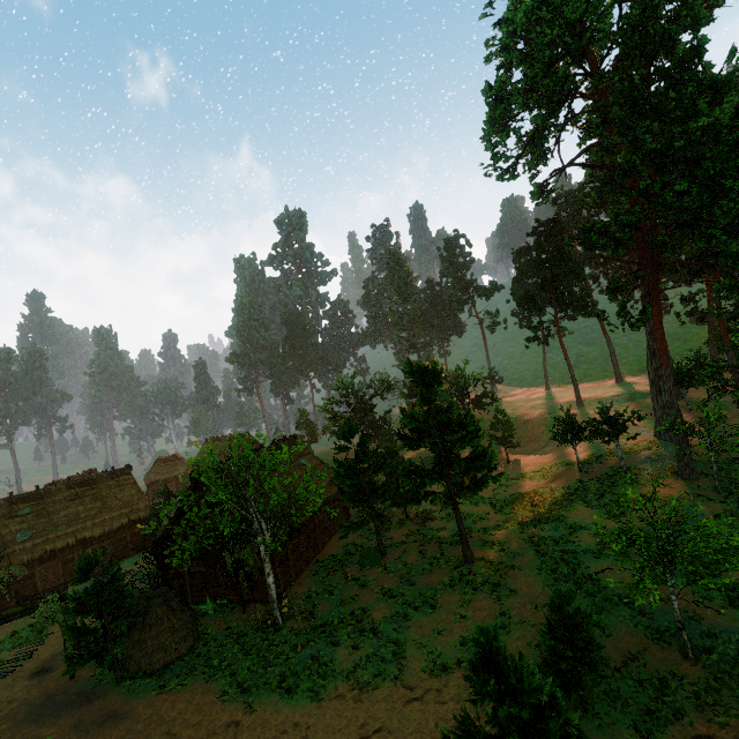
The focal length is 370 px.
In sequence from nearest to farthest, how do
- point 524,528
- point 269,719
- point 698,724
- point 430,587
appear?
1. point 698,724
2. point 269,719
3. point 430,587
4. point 524,528

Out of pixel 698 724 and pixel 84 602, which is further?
pixel 84 602

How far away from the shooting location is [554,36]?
25391 mm

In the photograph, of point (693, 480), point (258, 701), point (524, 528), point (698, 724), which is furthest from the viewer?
point (693, 480)

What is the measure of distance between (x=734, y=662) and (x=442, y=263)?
6462cm

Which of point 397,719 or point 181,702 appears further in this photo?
point 181,702

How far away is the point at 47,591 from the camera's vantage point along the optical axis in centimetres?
2712

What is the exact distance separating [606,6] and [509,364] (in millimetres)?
62932

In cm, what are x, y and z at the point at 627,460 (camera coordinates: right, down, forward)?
(2087, 733, 2988)

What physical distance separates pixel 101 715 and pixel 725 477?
36.0 m

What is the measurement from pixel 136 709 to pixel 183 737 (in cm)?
323

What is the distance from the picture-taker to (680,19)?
25.9 meters

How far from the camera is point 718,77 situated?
21062mm

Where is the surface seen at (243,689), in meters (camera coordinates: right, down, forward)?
(-5.25, 13.29, 15.33)

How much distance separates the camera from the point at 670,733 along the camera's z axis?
10148mm

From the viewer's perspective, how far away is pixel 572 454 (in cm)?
3634

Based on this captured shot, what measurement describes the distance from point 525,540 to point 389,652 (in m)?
9.78

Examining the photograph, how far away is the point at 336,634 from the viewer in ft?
57.1

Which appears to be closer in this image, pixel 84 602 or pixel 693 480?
pixel 84 602

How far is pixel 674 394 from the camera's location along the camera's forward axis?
24828mm

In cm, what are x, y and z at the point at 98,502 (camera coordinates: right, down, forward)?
(-2533, 1247, 3456)

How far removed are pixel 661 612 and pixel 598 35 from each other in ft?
105

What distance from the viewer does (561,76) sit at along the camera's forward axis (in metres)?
30.8
